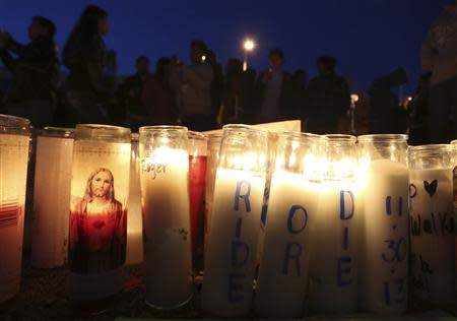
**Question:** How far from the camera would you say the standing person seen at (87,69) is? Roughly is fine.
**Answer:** 3.6 m

